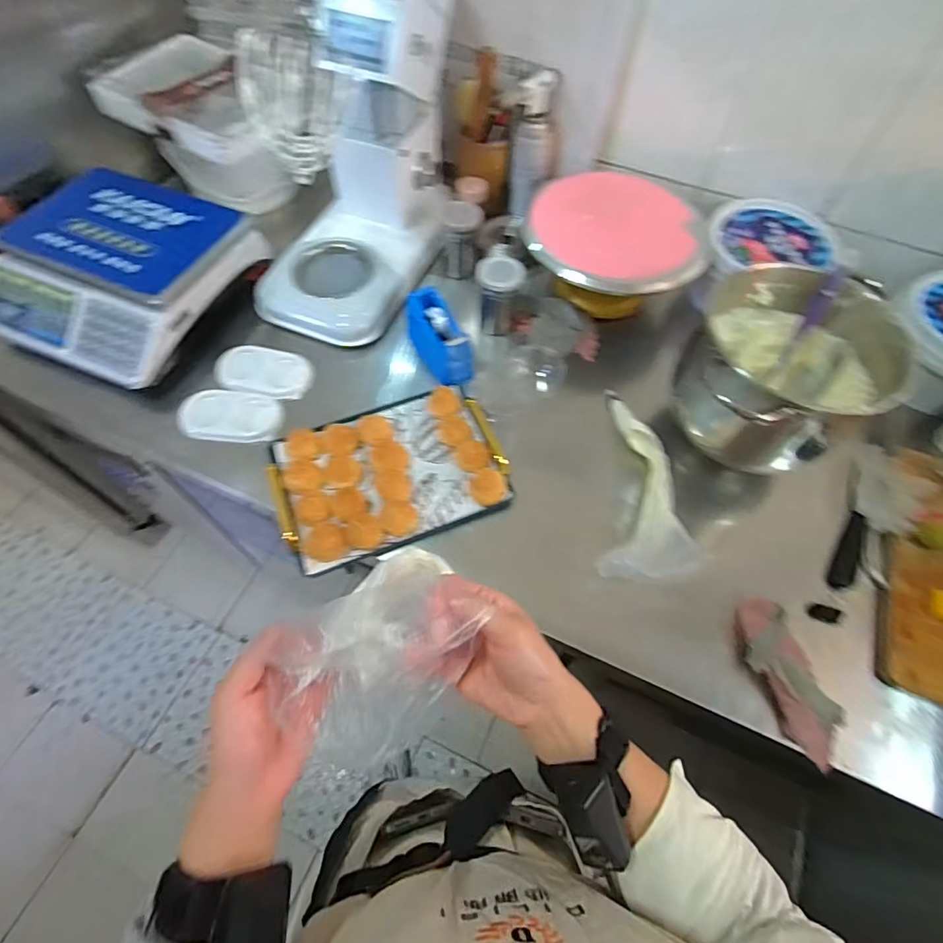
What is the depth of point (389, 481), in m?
0.704
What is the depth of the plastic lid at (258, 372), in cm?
82.0
